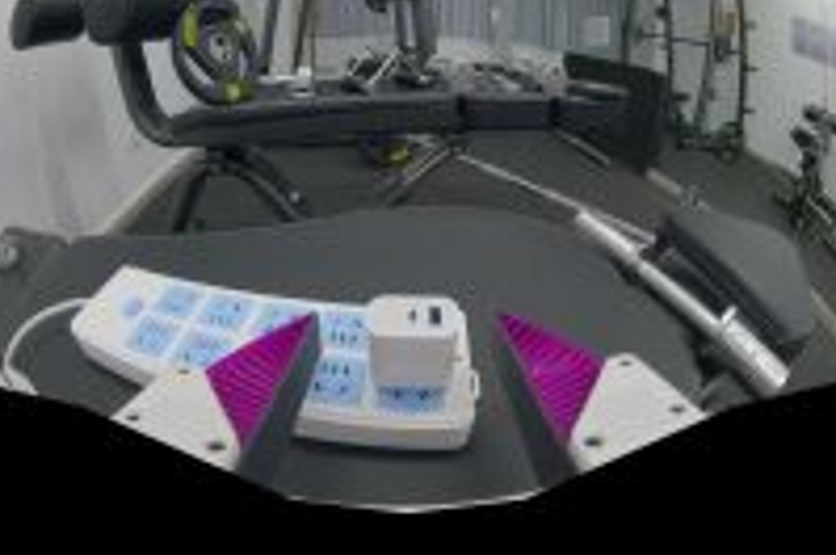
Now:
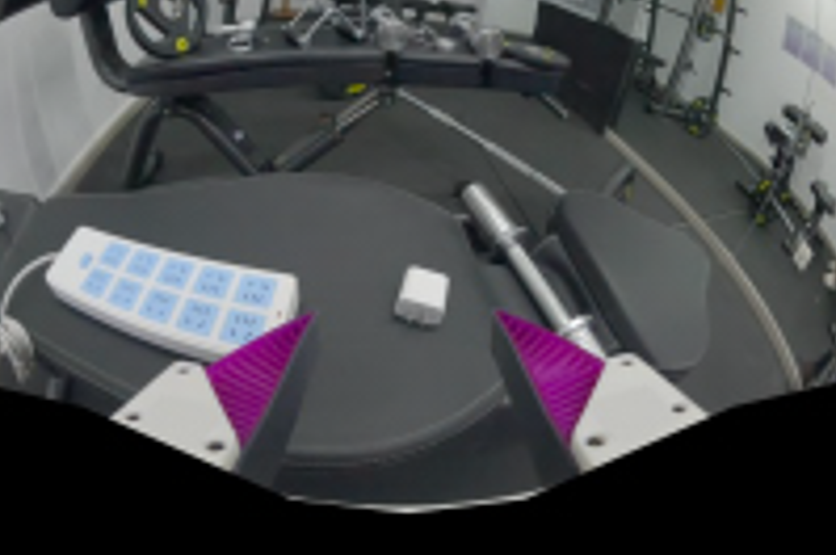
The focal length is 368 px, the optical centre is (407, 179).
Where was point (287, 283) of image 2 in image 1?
[451, 317]
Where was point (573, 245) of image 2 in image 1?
[694, 251]
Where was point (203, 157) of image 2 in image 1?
[248, 227]
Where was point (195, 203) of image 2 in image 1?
[285, 241]
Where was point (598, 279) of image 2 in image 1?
[727, 275]
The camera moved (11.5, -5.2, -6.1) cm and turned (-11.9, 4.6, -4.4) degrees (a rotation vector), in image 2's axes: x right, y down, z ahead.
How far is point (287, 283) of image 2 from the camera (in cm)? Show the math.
Same point in image 1: (451, 317)
Lens distortion: too large to triangulate
Depth by eye ≈ 31.6 cm
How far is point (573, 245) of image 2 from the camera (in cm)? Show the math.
Same point in image 1: (694, 251)
Lens distortion: too large to triangulate
Depth by eye ≈ 47.9 cm
